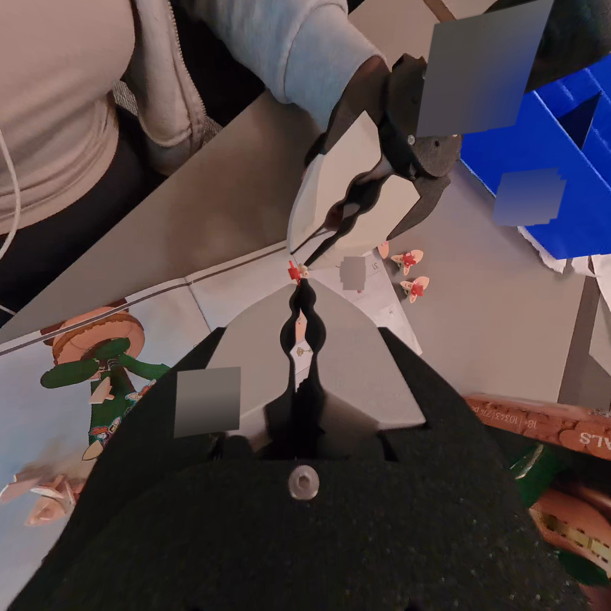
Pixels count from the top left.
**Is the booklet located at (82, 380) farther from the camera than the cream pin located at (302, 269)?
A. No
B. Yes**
B

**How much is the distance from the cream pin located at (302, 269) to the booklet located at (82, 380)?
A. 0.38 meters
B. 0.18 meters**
B

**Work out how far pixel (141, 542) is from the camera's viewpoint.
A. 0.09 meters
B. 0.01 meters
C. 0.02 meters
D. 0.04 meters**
D

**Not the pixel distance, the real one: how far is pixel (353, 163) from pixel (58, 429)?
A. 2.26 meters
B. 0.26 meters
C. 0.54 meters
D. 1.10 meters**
B

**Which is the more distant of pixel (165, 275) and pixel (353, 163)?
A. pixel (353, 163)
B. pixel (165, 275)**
B

